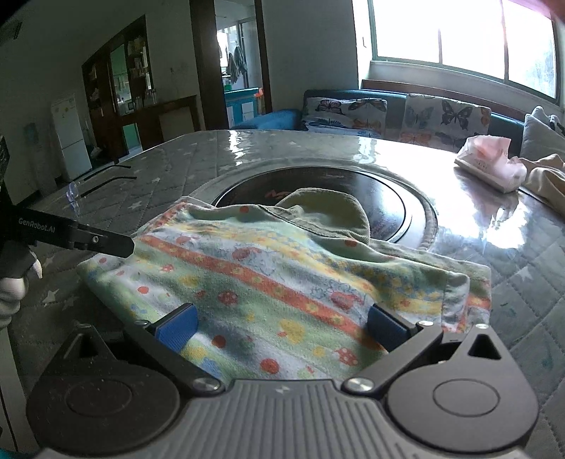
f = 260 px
Prompt: Farther one, pixel 130,138 or pixel 486,205?
Response: pixel 130,138

Prompt: What's the camera's distance to pixel 275,348 (centimeters)?
Response: 12.7 cm

Prompt: Tell me the distance from the viewpoint to pixel 197,223. In centimeters, please.
Response: 25.0 cm

Prompt: Which one's nearer, pixel 248,227 or pixel 347,280?
Response: pixel 347,280

